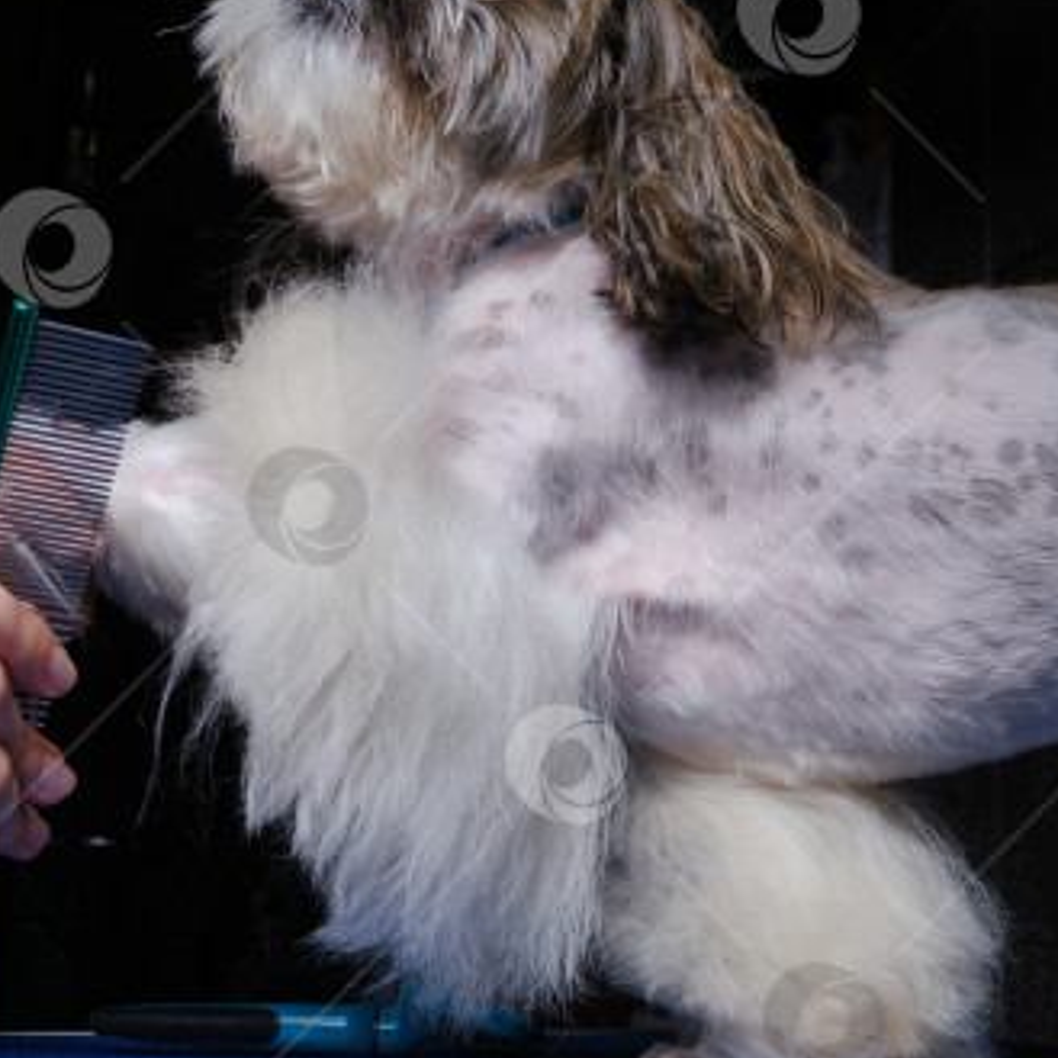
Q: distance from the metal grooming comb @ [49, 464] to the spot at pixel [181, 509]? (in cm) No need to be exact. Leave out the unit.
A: 6
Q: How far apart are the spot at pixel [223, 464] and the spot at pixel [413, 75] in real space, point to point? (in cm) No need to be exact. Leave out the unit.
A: 14
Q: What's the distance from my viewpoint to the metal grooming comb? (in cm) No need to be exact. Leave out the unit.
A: 58
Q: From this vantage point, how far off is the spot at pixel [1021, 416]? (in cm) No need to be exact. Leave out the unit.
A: 64
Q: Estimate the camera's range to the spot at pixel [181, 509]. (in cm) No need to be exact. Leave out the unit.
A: 63
